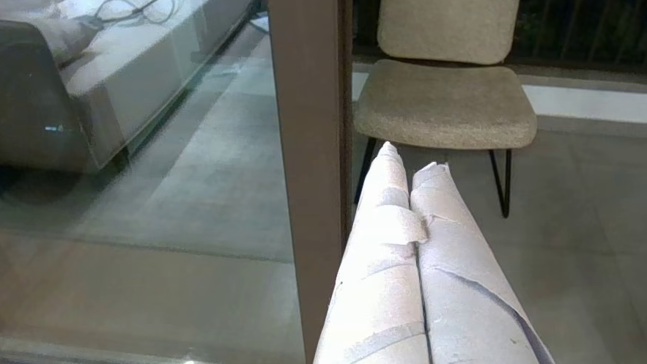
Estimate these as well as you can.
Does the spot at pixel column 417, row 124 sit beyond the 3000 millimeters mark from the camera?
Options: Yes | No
No
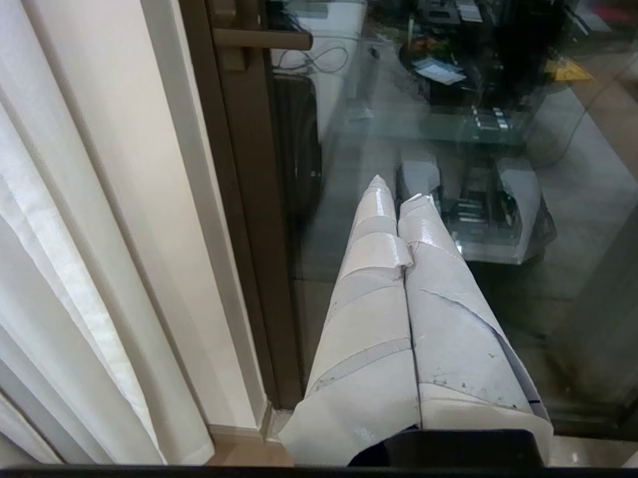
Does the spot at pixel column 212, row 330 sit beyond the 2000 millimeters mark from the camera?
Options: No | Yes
No
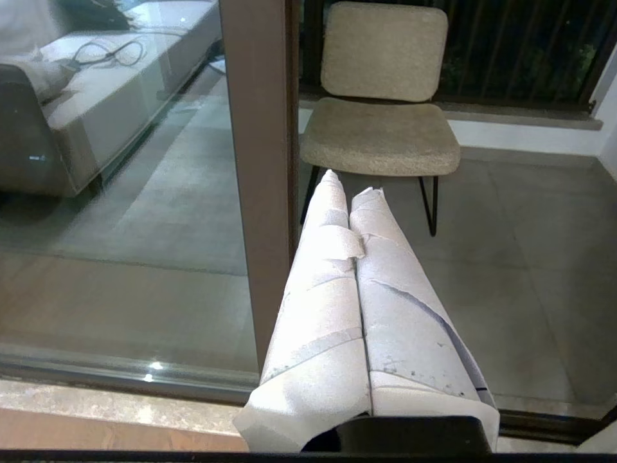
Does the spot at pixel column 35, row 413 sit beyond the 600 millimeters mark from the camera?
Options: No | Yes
Yes
